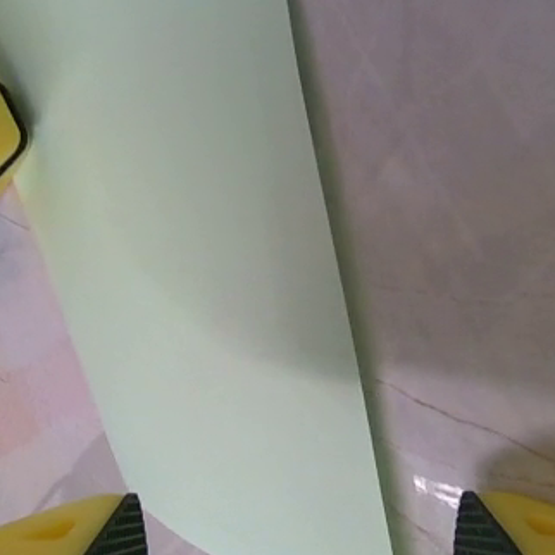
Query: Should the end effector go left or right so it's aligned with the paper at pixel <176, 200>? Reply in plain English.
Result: Measured against the claw, the paper at pixel <176, 200> lies left.
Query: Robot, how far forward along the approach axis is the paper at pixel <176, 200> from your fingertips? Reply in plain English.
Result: The along-axis distance from the fingertips to the paper at pixel <176, 200> works out to 1.5 inches.
